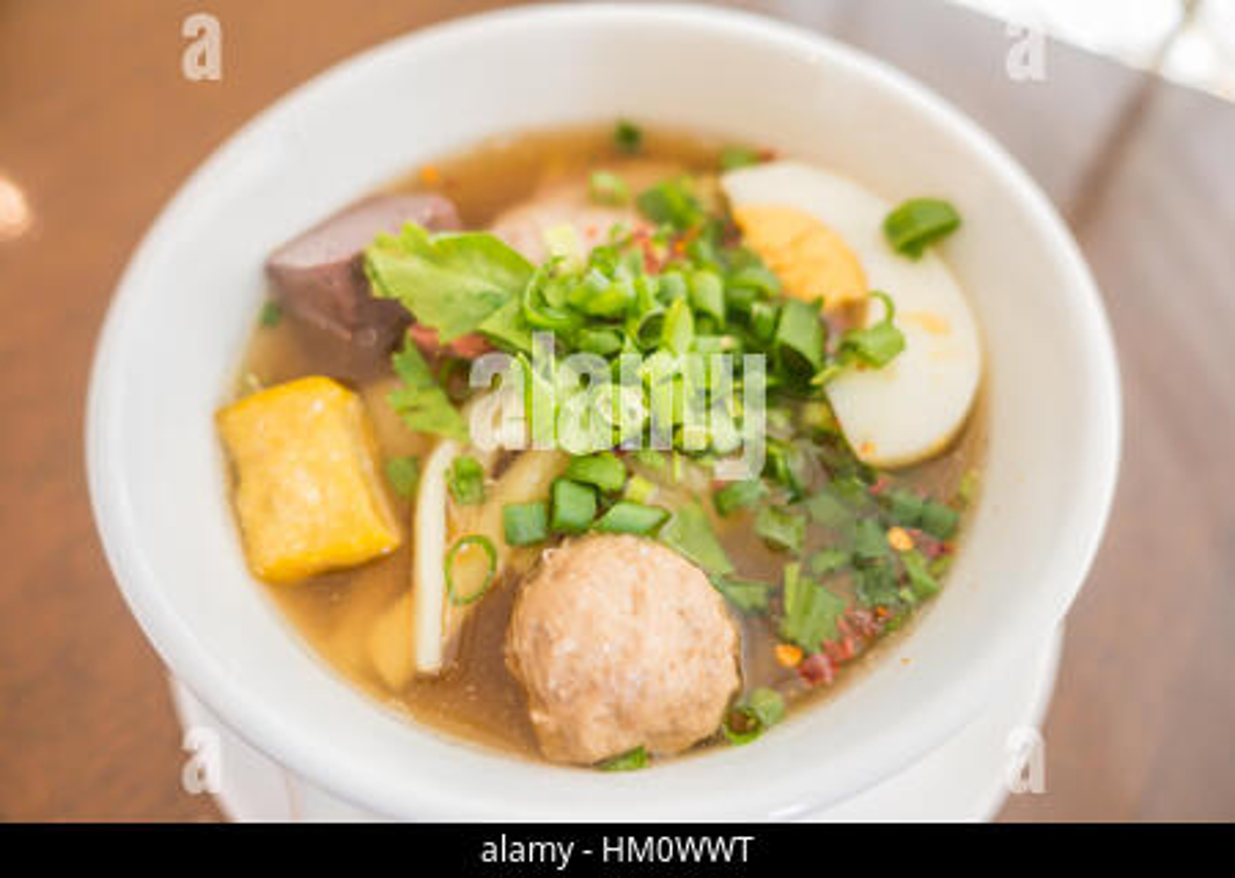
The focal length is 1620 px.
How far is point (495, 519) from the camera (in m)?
0.26
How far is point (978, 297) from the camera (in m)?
0.27
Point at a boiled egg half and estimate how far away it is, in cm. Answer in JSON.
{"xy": [843, 275], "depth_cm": 27.4}
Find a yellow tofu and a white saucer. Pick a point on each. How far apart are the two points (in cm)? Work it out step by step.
Yellow tofu: pixel (306, 481), depth ~ 25.5 cm
White saucer: pixel (904, 794), depth ~ 25.2 cm
Difference across the image ~ 10.6 cm
Depth difference = 25.5 - 25.2 = 0.3 cm
Distance = sqrt(difference across the image**2 + depth difference**2) = sqrt(10.6**2 + 0.3**2) = 10.6 cm
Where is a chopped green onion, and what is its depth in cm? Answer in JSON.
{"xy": [920, 226], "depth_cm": 27.1}
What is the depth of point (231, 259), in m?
0.27
